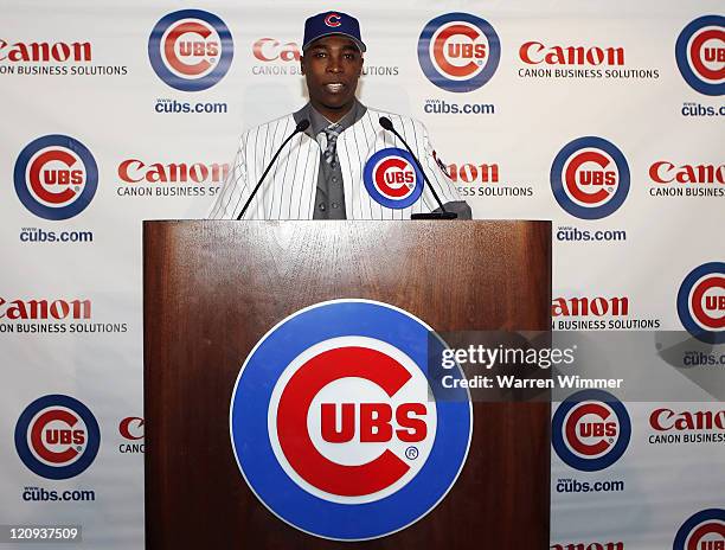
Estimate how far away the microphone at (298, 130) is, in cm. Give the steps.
Edges: (307, 119), (235, 218)
Physical span across the view ≈ 27.7 cm
Apparent span = sqrt((307 - 235)^2 + (218 - 119)^2) = 122 px
Focal length ≈ 700 px
Depth = focal length * physical span / apparent span = 700 * 27.7 / 122 = 158.9 cm
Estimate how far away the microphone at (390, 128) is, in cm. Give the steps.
Edges: (380, 117), (451, 219)
Physical span across the view ≈ 24.6 cm
Apparent span = sqrt((451 - 380)^2 + (219 - 117)^2) = 124 px
Depth = focal length * physical span / apparent span = 700 * 24.6 / 124 = 138.9 cm
